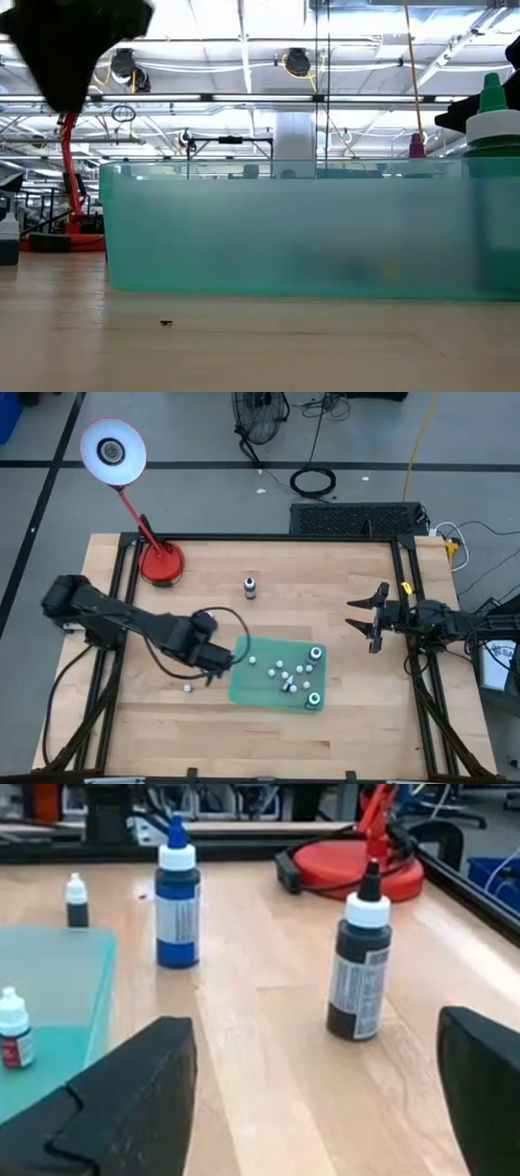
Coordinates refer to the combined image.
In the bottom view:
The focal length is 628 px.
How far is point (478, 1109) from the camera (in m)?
0.090
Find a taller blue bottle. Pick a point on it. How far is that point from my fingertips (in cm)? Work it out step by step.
Where the fingertips would meet: pixel (320, 1033), depth ≈ 10.9 cm
Taller blue bottle: pixel (176, 891), depth ≈ 45.6 cm
Ahead = object depth − fingertip depth = 45.6 − 10.9 = 34.7 cm
Right of the fingertips ≈ -7.2 cm
Down from the fingertips ≈ -4.4 cm
Straight-line distance = √(ahead² + right² + down²) = √(34.7² + (-7.2)² + (-4.4)²) = 35.7 cm
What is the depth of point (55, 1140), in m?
0.061
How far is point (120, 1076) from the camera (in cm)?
7.6
